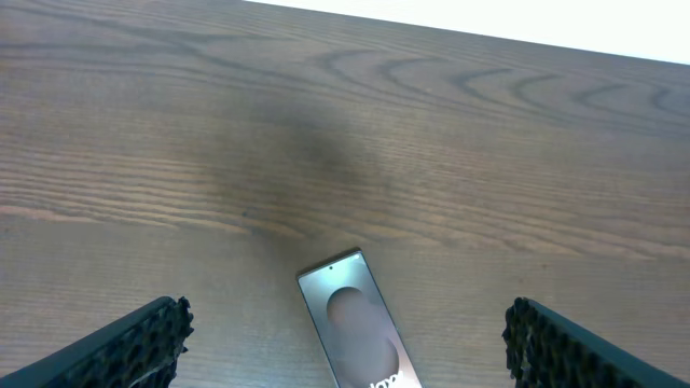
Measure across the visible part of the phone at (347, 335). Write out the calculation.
Real span: about 7.3 cm
Endpoints: (323, 346), (389, 317)
Span in pixels = sqrt((389 - 323)^2 + (346 - 317)^2) = 72 px
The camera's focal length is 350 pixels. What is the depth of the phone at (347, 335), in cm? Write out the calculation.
Depth = focal length * real span / span in pixels = 350 * 7.3 / 72 = 35.5 cm
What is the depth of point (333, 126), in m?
0.455
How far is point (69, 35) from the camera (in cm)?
45.3
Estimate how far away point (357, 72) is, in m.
0.495
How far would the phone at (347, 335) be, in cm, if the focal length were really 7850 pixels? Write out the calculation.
Depth = focal length * real span / span in pixels = 7850 * 7.3 / 72 = 795.9 cm
